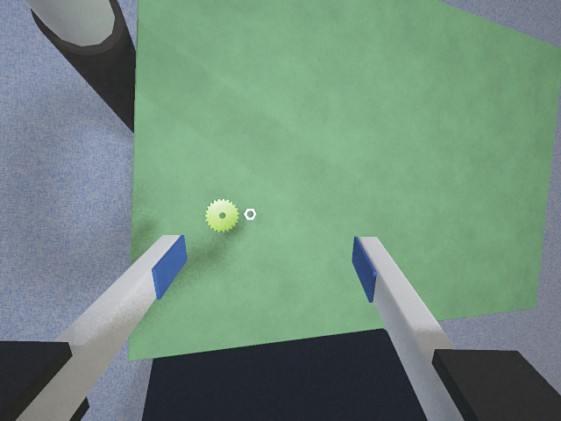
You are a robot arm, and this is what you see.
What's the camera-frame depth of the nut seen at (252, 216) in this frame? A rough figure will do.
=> Seen from the camera, the nut seen at (252, 216) lies at a depth of 406 millimetres.
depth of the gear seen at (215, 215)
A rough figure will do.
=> The distance between the lens and the gear seen at (215, 215) is 388 millimetres.
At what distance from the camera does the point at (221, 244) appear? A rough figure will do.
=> The distance between the lens and the point at (221, 244) is 402 millimetres.
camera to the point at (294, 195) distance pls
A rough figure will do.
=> The z-distance from the camera to the point at (294, 195) is 435 millimetres.
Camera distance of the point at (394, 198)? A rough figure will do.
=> The photo places the point at (394, 198) at a depth of 499 millimetres.
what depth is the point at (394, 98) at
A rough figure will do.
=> In this image, the depth of the point at (394, 98) is roughly 484 millimetres.
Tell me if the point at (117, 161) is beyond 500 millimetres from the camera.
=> Yes.
